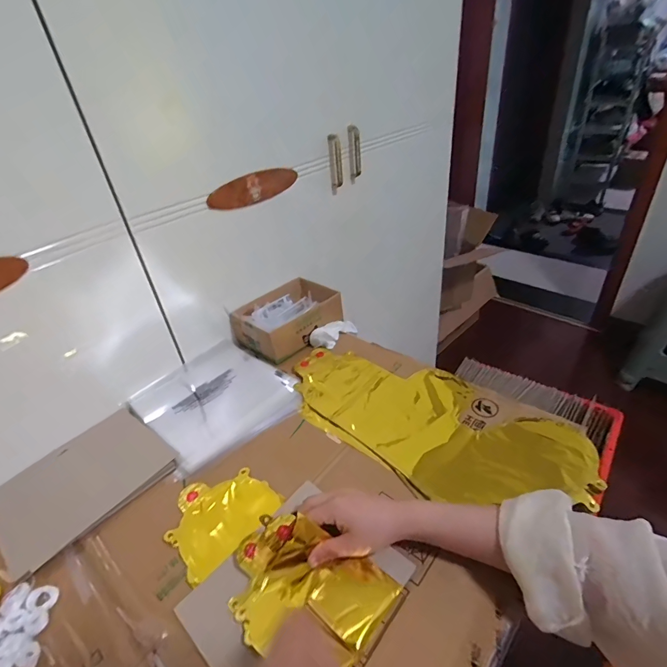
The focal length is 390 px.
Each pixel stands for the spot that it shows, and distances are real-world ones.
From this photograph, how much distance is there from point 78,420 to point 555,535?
27.11 inches

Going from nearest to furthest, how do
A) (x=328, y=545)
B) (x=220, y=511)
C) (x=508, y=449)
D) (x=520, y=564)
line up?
1. (x=520, y=564)
2. (x=328, y=545)
3. (x=220, y=511)
4. (x=508, y=449)

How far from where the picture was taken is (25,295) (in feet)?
1.871

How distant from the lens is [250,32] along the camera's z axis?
717 mm

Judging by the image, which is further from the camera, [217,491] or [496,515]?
[217,491]

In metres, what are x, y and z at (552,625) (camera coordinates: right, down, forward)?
(0.196, 0.260, 0.347)

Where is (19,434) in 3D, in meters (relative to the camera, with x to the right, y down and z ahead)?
(-0.474, 0.152, 0.587)

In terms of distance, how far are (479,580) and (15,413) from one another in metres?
0.665

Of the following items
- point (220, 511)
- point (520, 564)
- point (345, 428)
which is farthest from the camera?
point (345, 428)

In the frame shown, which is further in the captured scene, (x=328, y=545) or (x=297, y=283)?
(x=297, y=283)

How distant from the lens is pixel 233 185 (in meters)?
0.661

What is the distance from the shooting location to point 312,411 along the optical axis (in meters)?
0.603

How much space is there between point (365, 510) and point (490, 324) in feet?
5.681

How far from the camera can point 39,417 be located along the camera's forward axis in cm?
60.5

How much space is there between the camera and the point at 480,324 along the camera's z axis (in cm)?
200.5

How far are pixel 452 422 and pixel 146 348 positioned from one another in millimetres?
530

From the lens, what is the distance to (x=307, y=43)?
27.72 inches

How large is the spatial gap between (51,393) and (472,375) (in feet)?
2.872

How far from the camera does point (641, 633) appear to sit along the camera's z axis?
29.9cm

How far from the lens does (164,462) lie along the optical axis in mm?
641

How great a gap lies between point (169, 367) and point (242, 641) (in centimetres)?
46.8

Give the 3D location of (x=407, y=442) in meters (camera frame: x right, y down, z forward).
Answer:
(0.103, 0.152, 0.544)
